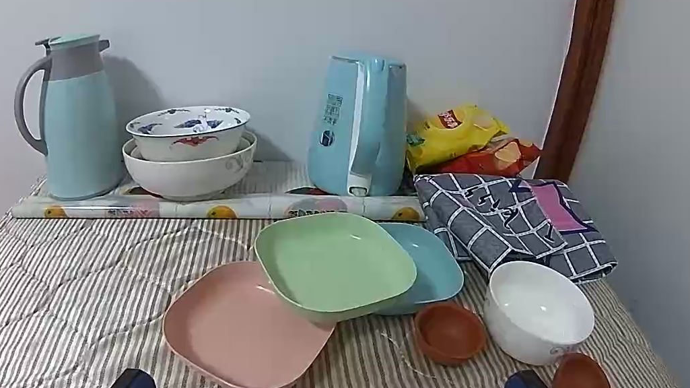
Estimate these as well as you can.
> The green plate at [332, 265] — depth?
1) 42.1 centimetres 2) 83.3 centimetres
1
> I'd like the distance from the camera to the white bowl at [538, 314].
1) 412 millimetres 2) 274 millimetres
1
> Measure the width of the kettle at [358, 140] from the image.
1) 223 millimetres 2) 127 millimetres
2
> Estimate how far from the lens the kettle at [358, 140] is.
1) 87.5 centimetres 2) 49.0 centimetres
2
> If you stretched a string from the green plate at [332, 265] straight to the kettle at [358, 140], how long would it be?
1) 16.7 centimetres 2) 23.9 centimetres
1
